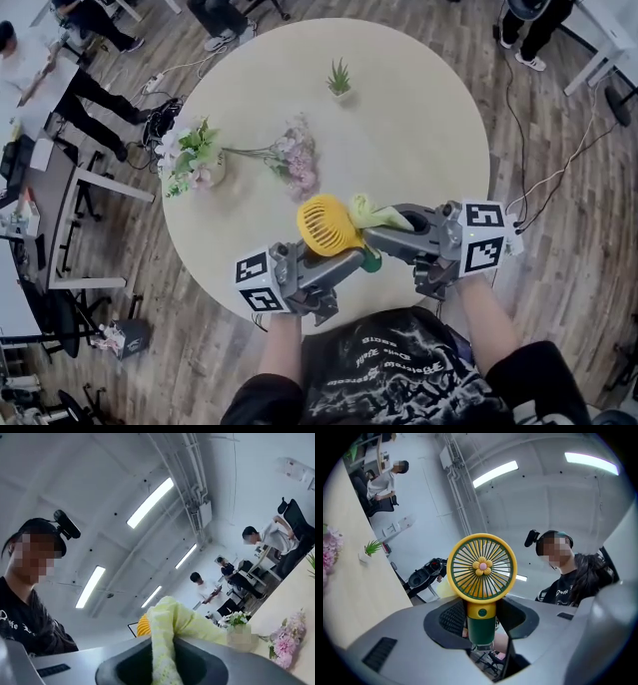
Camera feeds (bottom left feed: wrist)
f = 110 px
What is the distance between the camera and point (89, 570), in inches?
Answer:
About 110.5 inches.
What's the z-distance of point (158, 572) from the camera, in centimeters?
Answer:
About 464.0 centimeters.
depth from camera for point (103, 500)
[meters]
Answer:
About 2.264 meters.
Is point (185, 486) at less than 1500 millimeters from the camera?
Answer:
No.
